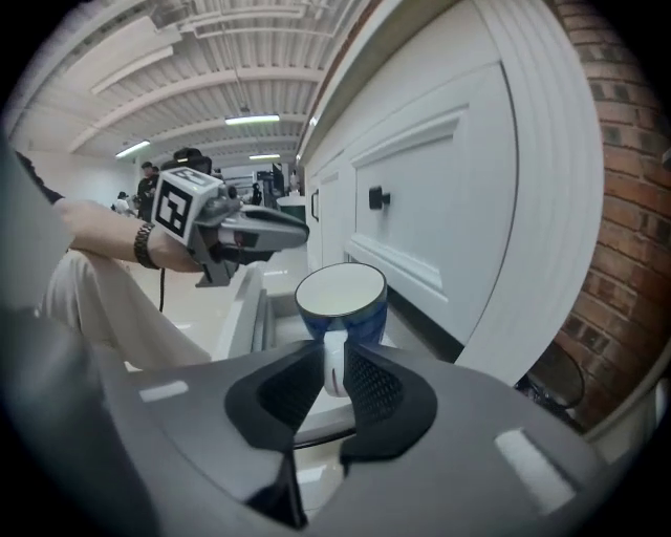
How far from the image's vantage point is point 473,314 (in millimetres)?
93

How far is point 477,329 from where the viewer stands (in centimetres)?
8.8

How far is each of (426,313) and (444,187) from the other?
117 mm

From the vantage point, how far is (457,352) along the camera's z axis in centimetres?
11.8

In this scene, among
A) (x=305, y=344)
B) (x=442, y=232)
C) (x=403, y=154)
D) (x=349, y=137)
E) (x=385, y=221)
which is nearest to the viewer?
(x=305, y=344)

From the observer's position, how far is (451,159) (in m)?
0.095

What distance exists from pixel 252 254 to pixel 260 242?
0.154 feet

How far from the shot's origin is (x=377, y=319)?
0.121m

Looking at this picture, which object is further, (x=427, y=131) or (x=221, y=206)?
(x=221, y=206)

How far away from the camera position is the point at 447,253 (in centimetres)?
11.7

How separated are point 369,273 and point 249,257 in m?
0.171

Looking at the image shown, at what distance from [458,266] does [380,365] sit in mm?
95

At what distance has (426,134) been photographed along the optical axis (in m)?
0.109

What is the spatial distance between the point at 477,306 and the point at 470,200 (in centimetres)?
7.6

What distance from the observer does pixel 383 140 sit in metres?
0.166

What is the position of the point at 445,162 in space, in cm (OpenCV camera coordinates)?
(9.0, -8.7, 10.2)

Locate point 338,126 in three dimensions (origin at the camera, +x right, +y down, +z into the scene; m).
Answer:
(0.004, -0.317, 0.290)

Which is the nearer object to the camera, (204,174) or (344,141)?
(204,174)

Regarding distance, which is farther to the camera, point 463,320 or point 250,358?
point 463,320

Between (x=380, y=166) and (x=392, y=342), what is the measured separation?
0.275 m

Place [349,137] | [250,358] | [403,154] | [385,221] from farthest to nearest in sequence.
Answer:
[349,137] > [385,221] > [403,154] > [250,358]

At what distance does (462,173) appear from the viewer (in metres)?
0.089

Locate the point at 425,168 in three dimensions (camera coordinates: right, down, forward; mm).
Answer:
(84, -92, 124)
